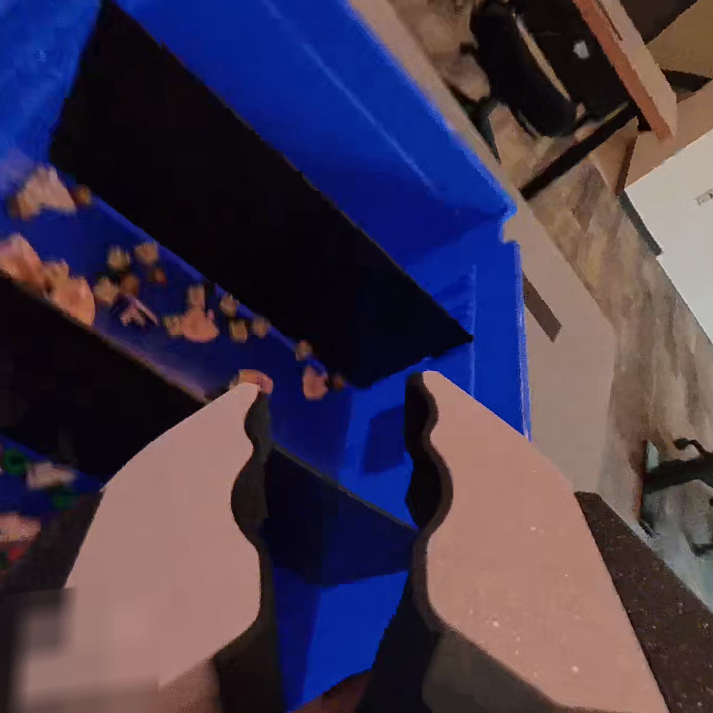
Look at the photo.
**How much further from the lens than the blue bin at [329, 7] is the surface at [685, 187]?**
4.041 m

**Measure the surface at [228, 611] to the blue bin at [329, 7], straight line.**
0.286 m

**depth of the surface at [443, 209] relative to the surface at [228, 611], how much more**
0.275 m

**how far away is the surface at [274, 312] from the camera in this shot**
0.292 m

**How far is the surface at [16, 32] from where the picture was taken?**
0.154 m

